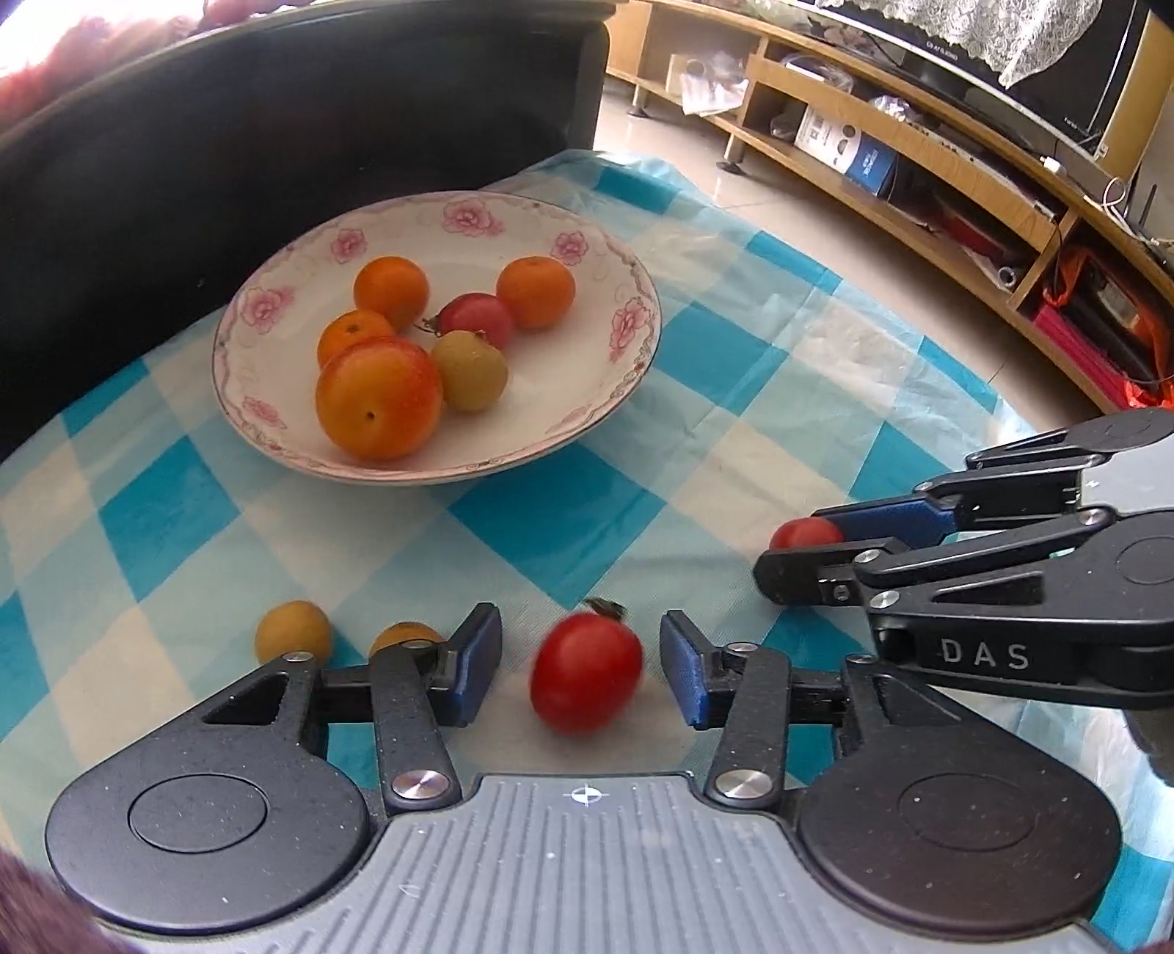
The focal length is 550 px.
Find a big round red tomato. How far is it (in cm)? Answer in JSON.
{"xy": [588, 664], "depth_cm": 13.5}
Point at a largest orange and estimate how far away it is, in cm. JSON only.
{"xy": [381, 395], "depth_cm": 15.9}
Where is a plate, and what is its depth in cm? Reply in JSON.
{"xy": [572, 372], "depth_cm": 21.7}
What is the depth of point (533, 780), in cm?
6.3
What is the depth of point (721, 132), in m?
1.272
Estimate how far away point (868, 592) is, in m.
0.123
